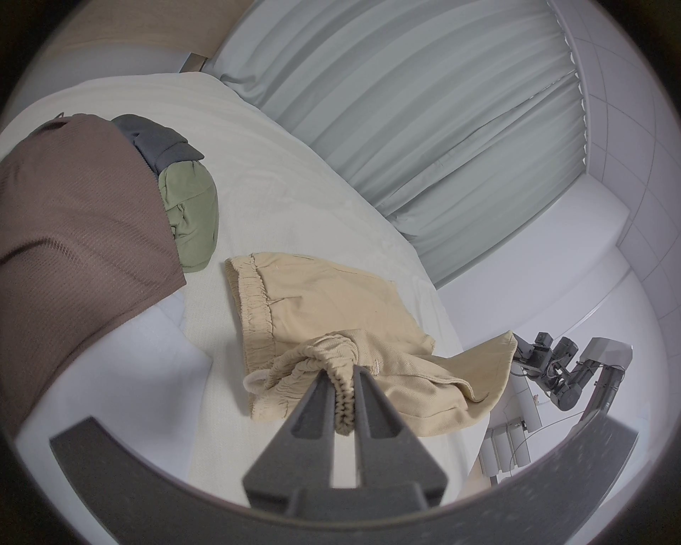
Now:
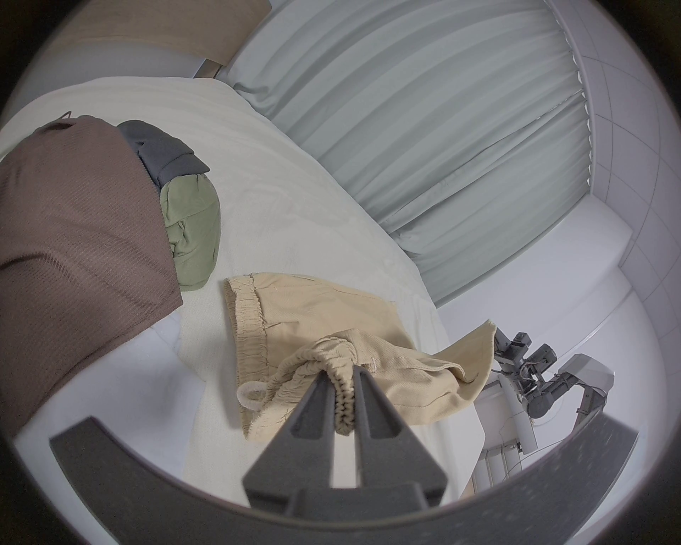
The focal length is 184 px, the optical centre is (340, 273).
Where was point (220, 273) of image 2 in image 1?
[221, 255]
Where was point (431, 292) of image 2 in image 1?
[430, 274]
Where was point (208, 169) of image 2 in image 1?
[202, 156]
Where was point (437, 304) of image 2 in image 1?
[437, 286]
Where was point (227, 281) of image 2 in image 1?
[228, 261]
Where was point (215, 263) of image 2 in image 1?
[215, 244]
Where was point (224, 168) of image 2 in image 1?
[217, 156]
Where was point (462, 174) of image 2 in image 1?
[456, 154]
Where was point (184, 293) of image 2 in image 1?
[187, 274]
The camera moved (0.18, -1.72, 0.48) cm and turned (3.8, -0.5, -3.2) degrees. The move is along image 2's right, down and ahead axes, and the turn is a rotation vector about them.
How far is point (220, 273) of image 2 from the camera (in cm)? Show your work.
Same point in image 1: (221, 255)
Lens distortion: too large to triangulate
Estimated depth ≈ 19.2 cm
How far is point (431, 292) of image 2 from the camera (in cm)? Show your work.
Same point in image 1: (430, 274)
Lens distortion: small
Without the rotation = (430, 274) rotated by (-3.8, 0.5, 3.2) degrees = (432, 291)
Disparity in x = 432 - 431 = 1 px, too small to triangulate
Estimated depth ≈ 190.3 cm
